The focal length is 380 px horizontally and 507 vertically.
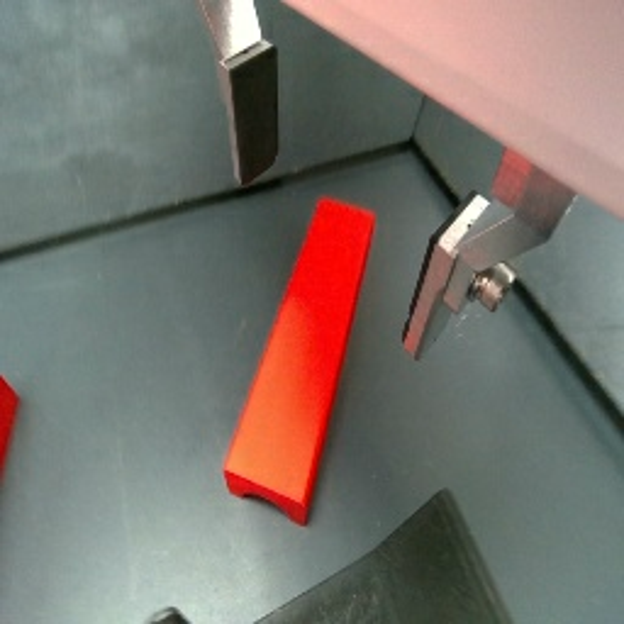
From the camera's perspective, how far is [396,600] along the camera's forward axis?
156 mm

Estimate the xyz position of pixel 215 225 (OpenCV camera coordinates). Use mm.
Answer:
(-64, -48, 274)

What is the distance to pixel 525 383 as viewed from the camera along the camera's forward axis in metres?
0.220

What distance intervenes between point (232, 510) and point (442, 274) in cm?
12.8

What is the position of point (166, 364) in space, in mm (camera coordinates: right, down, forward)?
(-79, 21, 218)

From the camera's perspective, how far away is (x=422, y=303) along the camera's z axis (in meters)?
0.124

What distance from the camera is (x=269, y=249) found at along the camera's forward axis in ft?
0.868

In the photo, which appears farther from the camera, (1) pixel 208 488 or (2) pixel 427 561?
(1) pixel 208 488

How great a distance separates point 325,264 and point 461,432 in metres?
0.103

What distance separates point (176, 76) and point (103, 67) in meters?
0.046

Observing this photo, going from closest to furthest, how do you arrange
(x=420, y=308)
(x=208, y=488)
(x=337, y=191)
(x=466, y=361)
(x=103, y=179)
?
1. (x=420, y=308)
2. (x=208, y=488)
3. (x=466, y=361)
4. (x=103, y=179)
5. (x=337, y=191)

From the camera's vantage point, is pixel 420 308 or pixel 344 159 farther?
pixel 344 159

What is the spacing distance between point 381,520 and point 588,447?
0.391ft

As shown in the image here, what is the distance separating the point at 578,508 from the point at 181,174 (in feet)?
0.917

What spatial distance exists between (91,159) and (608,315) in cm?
32.5

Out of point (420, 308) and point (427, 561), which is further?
point (427, 561)

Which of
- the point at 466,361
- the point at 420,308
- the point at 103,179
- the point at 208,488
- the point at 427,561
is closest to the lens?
the point at 420,308

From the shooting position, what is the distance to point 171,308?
0.237m

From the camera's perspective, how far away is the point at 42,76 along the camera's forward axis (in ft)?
0.788

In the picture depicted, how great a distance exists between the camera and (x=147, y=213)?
0.883 feet

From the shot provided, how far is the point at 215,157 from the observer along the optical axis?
0.906 feet

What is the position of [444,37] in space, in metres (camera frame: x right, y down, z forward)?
(0.023, -0.034, 0.063)

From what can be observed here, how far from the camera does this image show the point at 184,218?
277mm
